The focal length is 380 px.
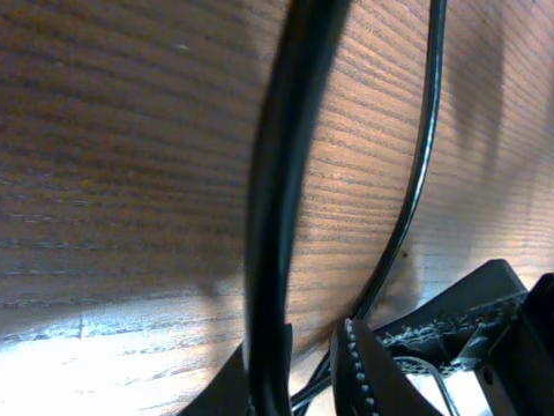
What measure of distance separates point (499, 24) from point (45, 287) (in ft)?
0.571

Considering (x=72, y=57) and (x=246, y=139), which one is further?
(x=246, y=139)

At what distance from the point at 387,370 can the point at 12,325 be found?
74 millimetres

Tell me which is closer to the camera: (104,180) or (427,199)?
(104,180)

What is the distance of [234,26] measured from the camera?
0.272 ft

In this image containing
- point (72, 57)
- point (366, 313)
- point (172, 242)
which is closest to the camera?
point (72, 57)

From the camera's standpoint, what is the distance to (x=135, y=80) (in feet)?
0.249

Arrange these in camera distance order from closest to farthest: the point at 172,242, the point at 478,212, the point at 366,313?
the point at 172,242 → the point at 366,313 → the point at 478,212

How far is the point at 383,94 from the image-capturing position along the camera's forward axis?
11.8 centimetres

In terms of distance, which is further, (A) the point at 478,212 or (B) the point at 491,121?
(A) the point at 478,212

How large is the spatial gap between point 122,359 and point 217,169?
5.3 cm

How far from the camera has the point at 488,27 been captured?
0.138 m

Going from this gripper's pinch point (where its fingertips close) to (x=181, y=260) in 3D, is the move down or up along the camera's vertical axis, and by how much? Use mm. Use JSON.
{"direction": "up", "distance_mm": 21}

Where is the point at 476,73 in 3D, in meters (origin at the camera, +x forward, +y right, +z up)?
(0.145, 0.081, 0.055)

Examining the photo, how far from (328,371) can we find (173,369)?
0.070m

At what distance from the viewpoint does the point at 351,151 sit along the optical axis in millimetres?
118

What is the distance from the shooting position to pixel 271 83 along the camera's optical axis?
3.67 inches

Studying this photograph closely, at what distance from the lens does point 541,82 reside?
7.28 inches

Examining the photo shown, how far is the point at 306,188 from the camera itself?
0.112m

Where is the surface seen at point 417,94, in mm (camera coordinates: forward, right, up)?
(127, 49, 40)

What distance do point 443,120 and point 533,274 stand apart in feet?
0.802

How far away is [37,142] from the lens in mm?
71

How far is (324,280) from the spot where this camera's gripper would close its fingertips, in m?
0.041

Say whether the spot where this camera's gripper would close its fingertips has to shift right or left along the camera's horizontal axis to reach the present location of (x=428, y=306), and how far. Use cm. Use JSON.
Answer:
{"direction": "right", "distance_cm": 5.6}

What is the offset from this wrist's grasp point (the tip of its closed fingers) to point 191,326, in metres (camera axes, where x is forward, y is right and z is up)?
(0.011, -0.032, 0.001)

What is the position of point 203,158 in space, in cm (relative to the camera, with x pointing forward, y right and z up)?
(9.0, -1.7, 1.1)

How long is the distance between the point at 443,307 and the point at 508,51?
0.374ft
